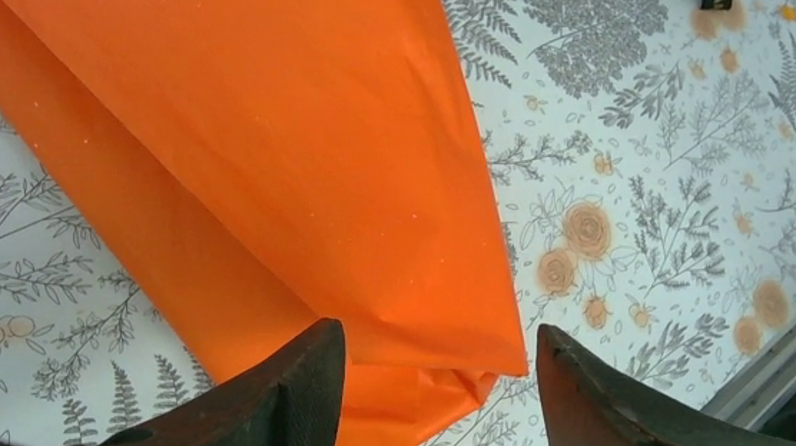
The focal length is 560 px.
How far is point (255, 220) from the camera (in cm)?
24.0
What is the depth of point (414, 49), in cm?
30.2
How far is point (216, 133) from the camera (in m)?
0.241
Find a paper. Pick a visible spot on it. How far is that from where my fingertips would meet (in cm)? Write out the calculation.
Where the fingertips would meet: at (438, 333), depth ≈ 14.9 cm
Paper: at (268, 105), depth ≈ 25.4 cm
Forward = object depth − fingertip depth = 25.4 − 14.9 = 10.5 cm
Right of the fingertips ≈ -7.7 cm
Down from the fingertips ≈ -9.1 cm
Distance = √(forward² + right² + down²) = √(10.5² + (-7.7)² + (-9.1)²) = 15.9 cm
